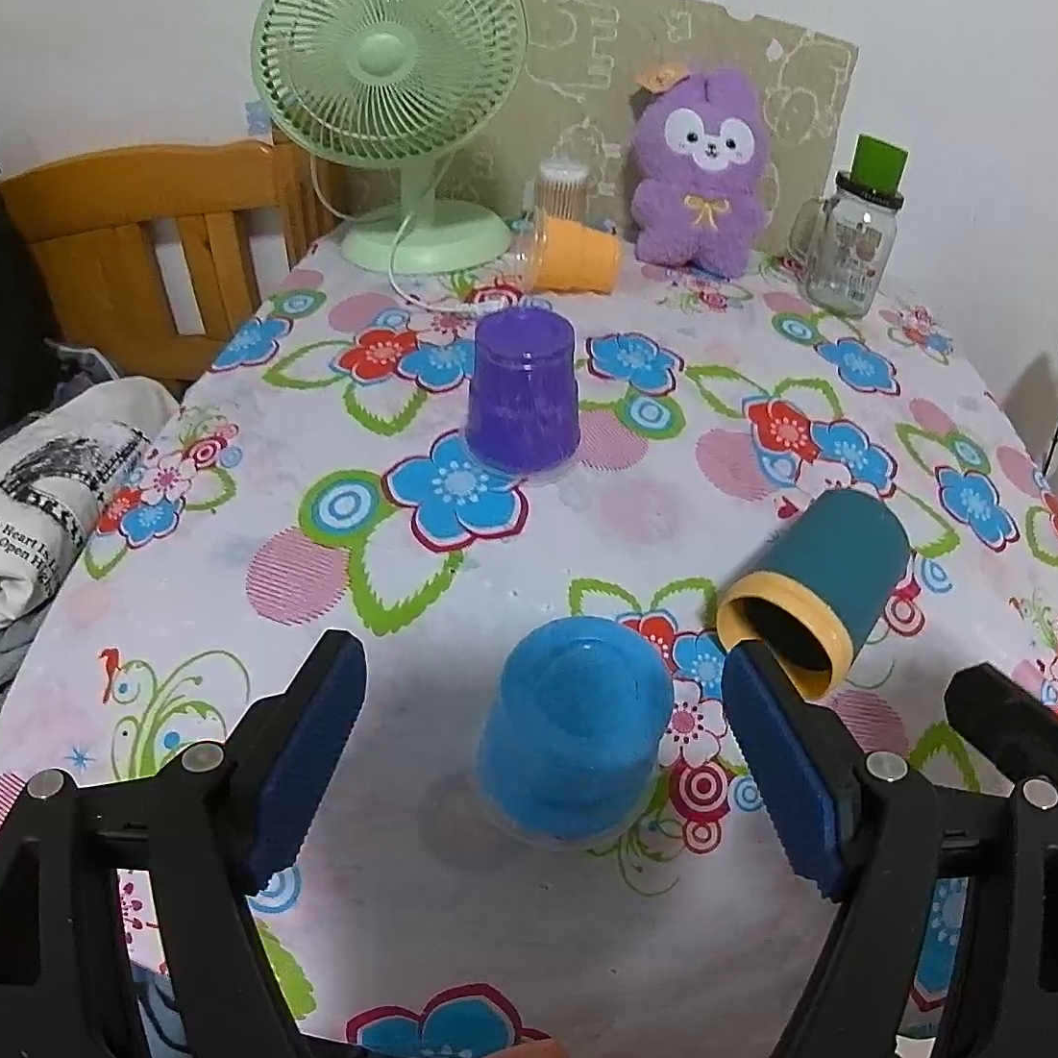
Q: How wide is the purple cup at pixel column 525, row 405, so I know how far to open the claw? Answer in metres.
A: 0.059 metres
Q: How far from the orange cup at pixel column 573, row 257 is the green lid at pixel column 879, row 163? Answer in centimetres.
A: 31.5 centimetres
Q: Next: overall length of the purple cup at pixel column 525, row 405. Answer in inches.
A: 3.8 inches
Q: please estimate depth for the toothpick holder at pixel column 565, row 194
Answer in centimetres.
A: 57.7 centimetres
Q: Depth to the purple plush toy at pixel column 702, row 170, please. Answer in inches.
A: 19.7 inches
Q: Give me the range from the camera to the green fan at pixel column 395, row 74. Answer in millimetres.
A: 353 millimetres
